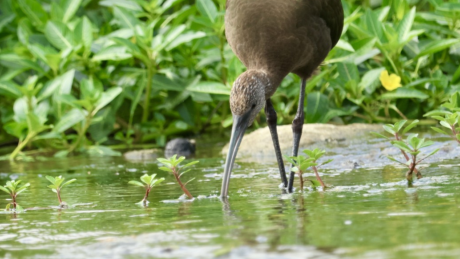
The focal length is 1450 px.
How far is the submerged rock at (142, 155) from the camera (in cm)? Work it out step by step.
Edges: (123, 155), (162, 152)
Real size ≈ 32.0 cm
Size in the image = √((162 − 123)² + (155 − 152)²) = 39 px
Depth = focal length × real size ÷ size in the image = 1450 × 32.0 ÷ 39 = 1189.7 cm
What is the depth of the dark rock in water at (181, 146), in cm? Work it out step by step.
Edges: (164, 148), (195, 147)
Real size ≈ 25.2 cm
Size in the image = √((195 − 164)² + (148 − 147)²) = 31 px
Depth = focal length × real size ÷ size in the image = 1450 × 25.2 ÷ 31 = 1178.7 cm
